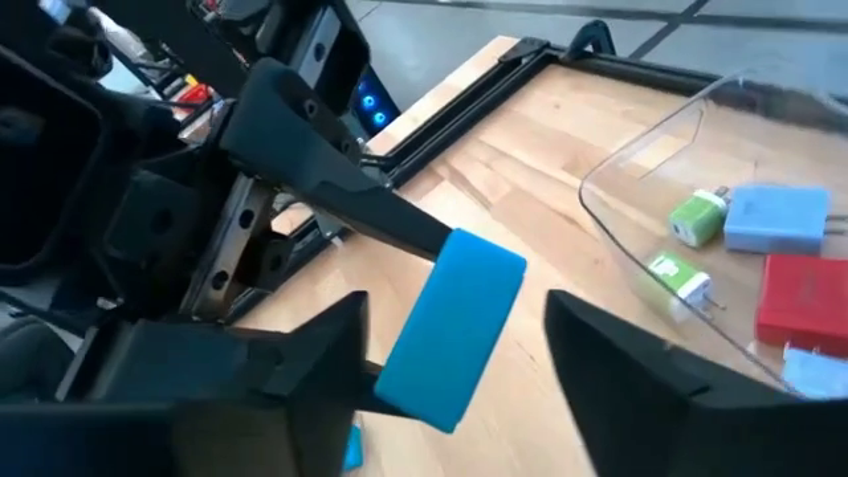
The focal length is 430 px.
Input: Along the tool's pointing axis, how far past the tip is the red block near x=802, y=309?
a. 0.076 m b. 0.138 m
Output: b
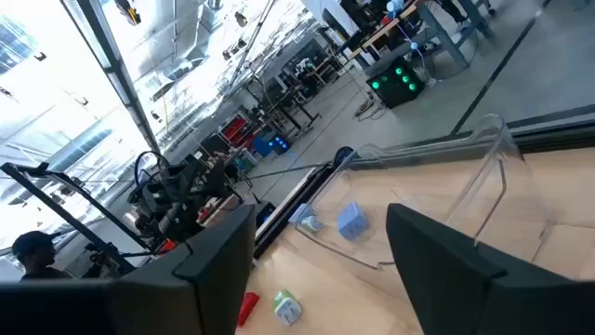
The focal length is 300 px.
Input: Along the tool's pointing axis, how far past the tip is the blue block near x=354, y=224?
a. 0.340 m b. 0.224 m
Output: a
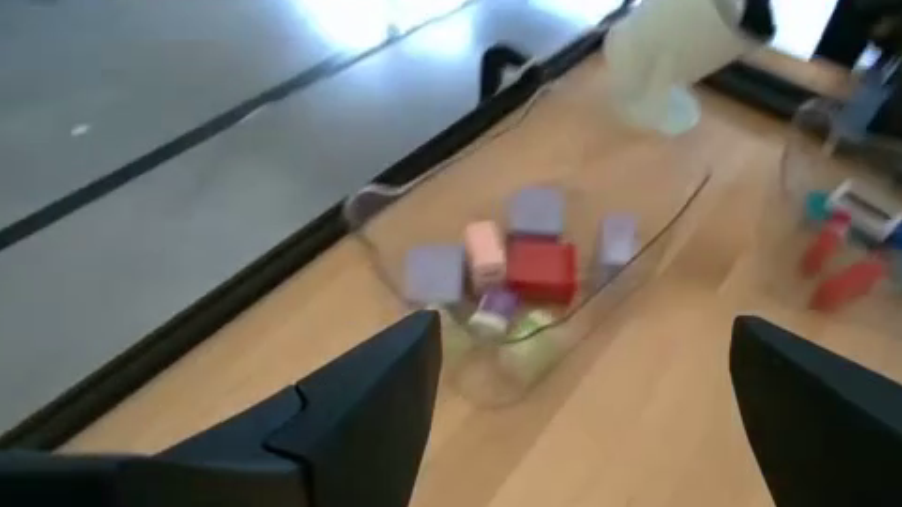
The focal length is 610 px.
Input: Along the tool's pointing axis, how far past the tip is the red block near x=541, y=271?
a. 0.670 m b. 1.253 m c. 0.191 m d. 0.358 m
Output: d
